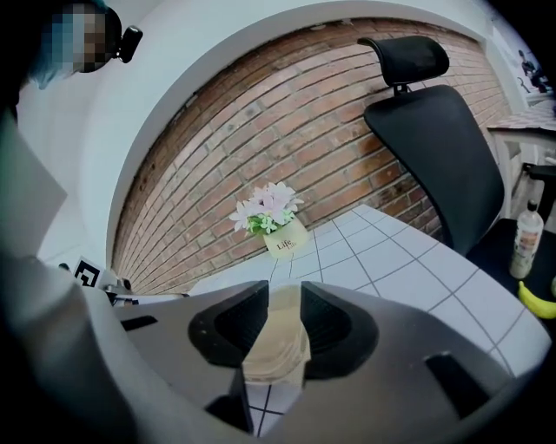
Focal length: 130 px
What is the distance between the camera and the spot at [202, 109]? 383 mm
Which is farther away in this picture, the spot at [309, 157] or the spot at [205, 288]? The spot at [205, 288]
Find the distance between the spot at [348, 155] and the camera. 363 mm
What's the z-distance of the spot at [230, 203] from the camera? 473 mm
Which object lies further away from the lens, the spot at [385, 290] or the spot at [287, 267]? The spot at [287, 267]
How far off is the spot at [385, 290] from the spot at [230, 203]? 492 mm
